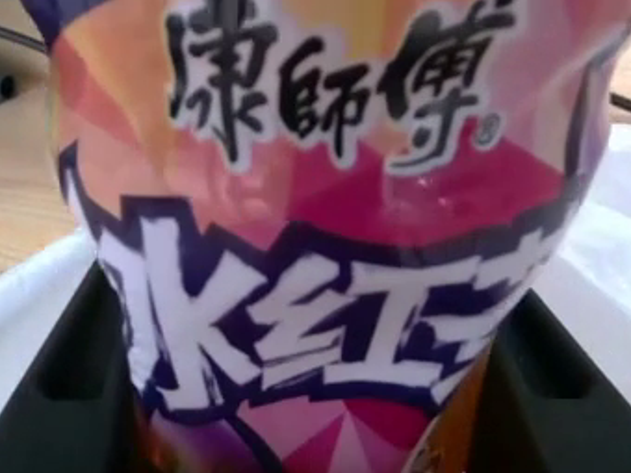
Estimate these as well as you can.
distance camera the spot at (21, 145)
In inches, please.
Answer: Somewhere near 14.0 inches.
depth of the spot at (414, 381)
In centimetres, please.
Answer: 6.9 centimetres, roughly.
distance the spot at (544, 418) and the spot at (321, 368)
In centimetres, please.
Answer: approx 3.1 centimetres
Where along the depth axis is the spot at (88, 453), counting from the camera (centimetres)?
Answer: Looks like 6.8 centimetres.
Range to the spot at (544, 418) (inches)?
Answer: Somewhere near 3.1 inches.
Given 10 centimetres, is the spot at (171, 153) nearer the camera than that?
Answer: Yep.
